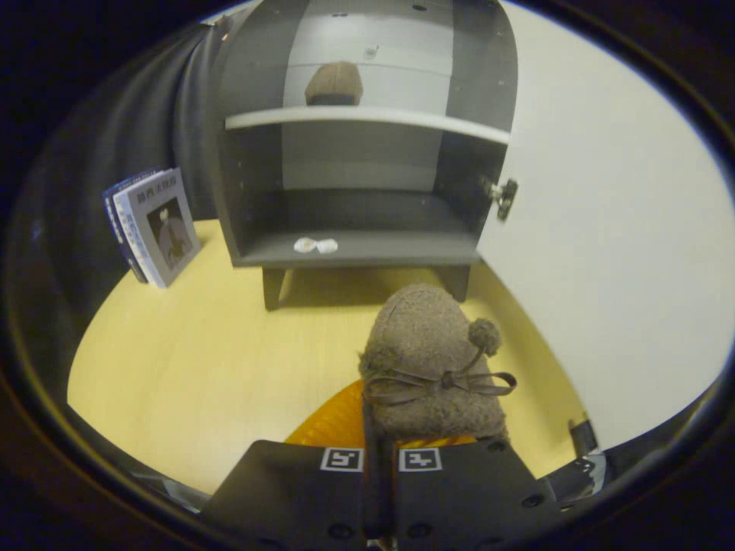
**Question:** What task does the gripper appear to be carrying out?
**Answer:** The gripper appears to be placing a fuzzy brown slipper into a small cabinet.

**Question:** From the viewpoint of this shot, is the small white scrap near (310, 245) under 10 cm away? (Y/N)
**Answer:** N.

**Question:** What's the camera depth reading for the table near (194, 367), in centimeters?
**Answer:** 28.1 cm.

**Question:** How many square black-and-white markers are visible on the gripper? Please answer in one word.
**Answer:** Two

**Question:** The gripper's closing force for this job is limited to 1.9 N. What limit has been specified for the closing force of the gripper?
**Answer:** 1.9 N

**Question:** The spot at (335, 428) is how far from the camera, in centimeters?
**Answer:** 8.7 cm.

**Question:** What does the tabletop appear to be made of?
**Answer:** Light-coloured wood

